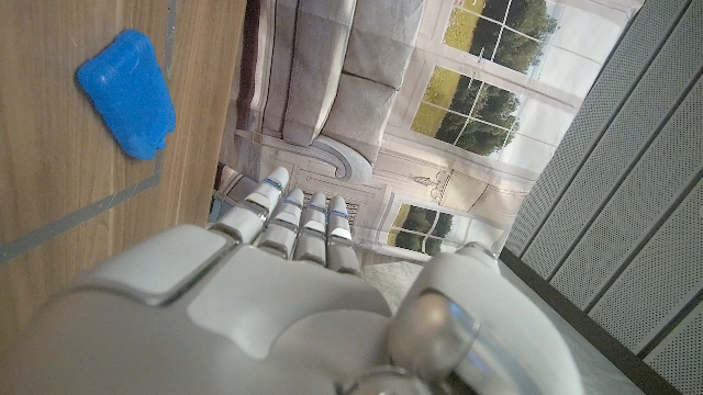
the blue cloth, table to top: 1.1 in
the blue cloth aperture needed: 3.1 in
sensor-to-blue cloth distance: 10.2 in
